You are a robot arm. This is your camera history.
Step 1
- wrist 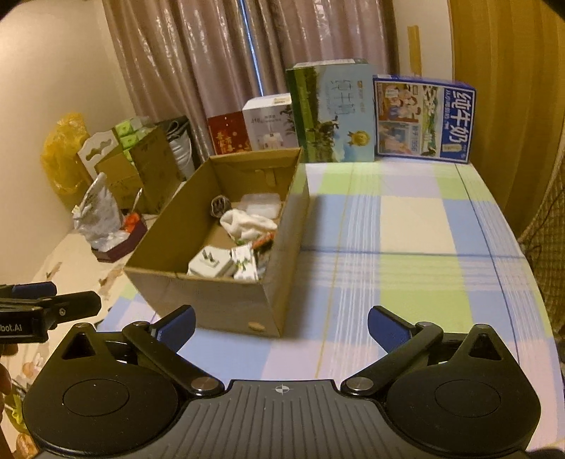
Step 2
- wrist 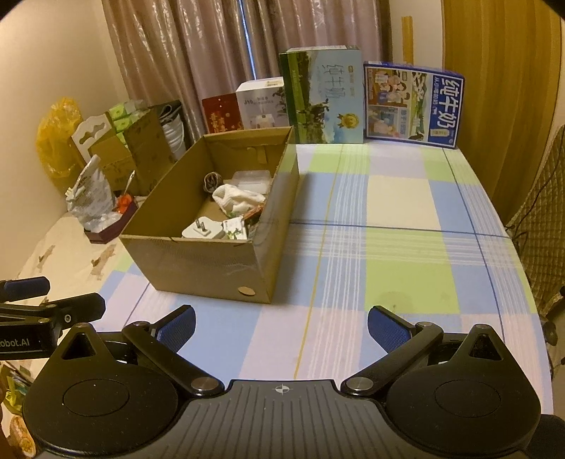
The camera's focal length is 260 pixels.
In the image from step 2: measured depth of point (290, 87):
59.5cm
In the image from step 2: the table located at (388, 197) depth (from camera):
51.2cm
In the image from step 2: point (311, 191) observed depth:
56.0cm
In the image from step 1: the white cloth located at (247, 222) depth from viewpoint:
48.3cm
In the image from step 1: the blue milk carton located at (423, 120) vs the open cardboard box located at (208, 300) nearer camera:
the open cardboard box
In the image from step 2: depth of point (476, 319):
29.7cm
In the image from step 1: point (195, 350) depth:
35.9cm
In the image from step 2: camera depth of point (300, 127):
68.1cm
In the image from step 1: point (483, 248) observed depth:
39.1cm
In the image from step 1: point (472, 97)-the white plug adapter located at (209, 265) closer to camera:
the white plug adapter located at (209, 265)
